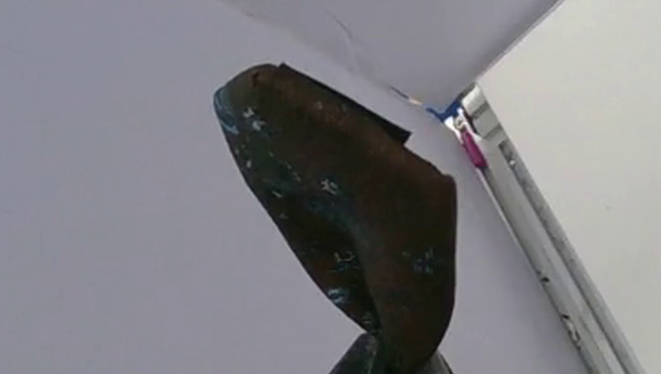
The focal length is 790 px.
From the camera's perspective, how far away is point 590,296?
629 millimetres

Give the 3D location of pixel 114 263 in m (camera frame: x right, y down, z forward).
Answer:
(-0.091, 0.034, 0.350)

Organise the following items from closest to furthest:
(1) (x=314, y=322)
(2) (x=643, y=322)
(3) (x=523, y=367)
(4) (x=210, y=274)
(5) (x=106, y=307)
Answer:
(5) (x=106, y=307), (4) (x=210, y=274), (1) (x=314, y=322), (3) (x=523, y=367), (2) (x=643, y=322)

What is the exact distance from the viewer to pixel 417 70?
73.7 cm

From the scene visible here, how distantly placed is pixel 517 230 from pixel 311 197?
60.8cm

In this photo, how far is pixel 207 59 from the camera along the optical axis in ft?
1.752

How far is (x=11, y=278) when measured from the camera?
309 millimetres

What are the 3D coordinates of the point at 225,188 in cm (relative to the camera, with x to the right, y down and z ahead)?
(-5.6, 0.2, 44.6)

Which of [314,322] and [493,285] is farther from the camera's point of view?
[493,285]

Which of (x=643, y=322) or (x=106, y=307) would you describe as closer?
(x=106, y=307)

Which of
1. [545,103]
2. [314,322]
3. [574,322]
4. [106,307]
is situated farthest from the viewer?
[545,103]

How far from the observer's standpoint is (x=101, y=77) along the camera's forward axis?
437 mm

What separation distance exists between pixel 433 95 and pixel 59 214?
0.486m

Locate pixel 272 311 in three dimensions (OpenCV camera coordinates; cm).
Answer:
(-2.8, 6.3, 40.1)

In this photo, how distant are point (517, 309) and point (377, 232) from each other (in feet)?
1.689

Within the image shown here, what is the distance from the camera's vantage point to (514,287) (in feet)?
2.049

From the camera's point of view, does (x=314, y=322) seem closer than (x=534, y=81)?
Yes

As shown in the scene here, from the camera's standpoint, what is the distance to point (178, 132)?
17.87 inches

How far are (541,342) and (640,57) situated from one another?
9.94 inches

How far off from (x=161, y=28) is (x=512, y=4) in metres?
0.335

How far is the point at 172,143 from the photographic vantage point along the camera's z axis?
0.443m

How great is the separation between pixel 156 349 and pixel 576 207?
42.8 centimetres

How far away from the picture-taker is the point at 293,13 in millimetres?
640
